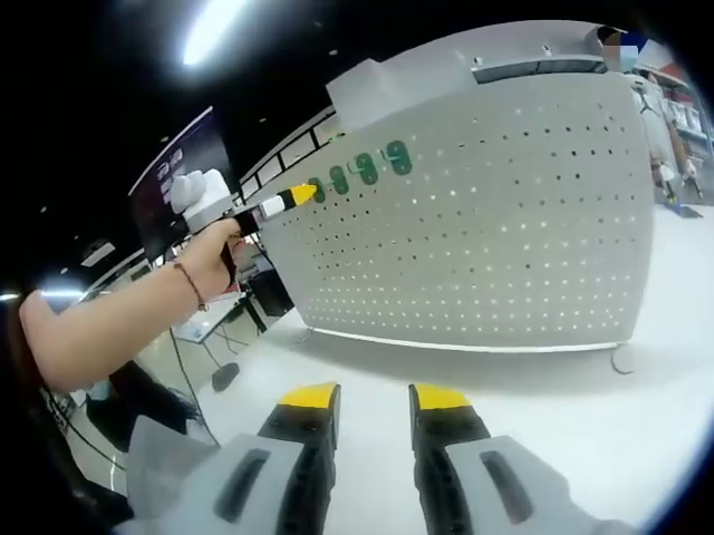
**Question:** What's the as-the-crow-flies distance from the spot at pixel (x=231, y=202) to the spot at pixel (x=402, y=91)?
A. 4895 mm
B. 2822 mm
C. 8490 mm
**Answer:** B

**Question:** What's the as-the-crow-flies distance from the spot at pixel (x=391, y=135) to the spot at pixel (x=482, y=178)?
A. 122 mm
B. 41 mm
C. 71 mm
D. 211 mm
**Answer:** A

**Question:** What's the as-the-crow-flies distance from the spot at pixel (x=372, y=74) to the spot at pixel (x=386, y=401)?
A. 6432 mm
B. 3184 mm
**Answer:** B

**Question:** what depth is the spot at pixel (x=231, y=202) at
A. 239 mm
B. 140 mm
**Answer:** A

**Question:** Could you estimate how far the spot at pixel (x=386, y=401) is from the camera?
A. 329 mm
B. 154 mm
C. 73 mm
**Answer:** A

